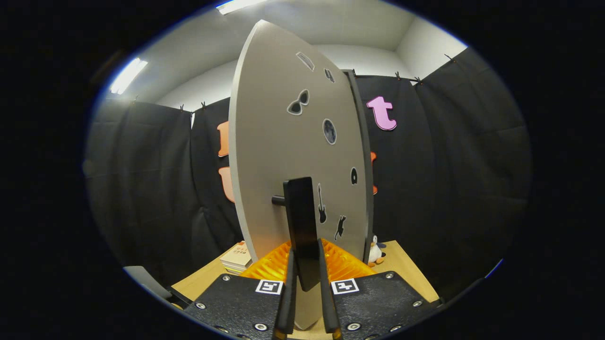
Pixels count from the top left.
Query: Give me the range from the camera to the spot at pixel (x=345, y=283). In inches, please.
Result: Approximately 2.2 inches.
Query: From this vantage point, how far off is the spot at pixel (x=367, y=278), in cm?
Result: The depth is 5.8 centimetres.
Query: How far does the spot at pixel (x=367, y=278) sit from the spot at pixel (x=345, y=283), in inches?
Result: approx 0.5 inches
